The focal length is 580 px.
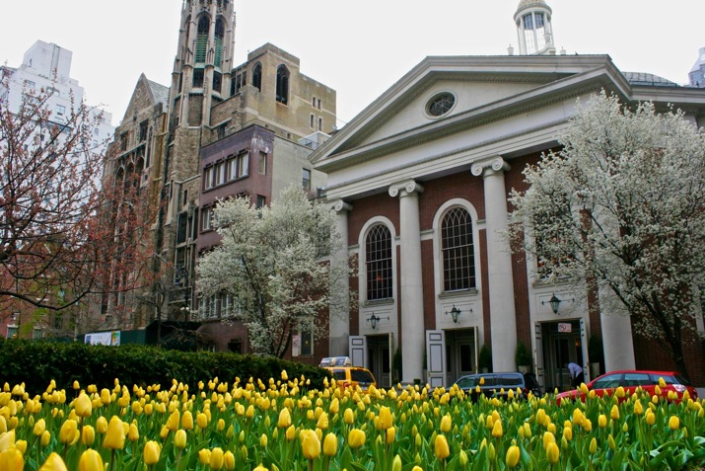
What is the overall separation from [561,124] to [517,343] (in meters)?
10.5

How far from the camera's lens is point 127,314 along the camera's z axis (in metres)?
61.7

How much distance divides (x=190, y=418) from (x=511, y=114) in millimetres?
27929

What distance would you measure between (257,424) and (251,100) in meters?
57.3

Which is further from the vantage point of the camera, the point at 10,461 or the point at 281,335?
the point at 281,335

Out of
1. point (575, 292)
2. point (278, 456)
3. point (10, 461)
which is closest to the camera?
point (10, 461)

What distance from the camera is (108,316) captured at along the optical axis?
2511 inches

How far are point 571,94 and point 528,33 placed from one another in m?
25.4

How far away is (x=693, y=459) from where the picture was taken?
16.1 feet

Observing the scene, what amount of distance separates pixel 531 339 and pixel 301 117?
45.6 metres

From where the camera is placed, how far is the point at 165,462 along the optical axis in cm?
365

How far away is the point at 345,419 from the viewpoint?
4.65 m

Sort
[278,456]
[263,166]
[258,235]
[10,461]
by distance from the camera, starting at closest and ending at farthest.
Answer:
[10,461], [278,456], [258,235], [263,166]

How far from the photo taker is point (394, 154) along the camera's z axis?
3434 centimetres

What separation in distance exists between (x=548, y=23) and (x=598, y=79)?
25.8m

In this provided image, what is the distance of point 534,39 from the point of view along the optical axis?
163 ft

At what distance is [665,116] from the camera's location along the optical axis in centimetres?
2670

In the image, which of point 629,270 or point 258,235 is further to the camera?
point 258,235

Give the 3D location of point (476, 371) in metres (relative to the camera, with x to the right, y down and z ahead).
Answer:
(6.17, 6.76, 29.00)

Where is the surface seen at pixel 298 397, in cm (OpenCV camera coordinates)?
(-84, 249, 899)

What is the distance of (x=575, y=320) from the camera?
88.0 ft

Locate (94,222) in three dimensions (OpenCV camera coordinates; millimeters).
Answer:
(-6916, -343, 15625)
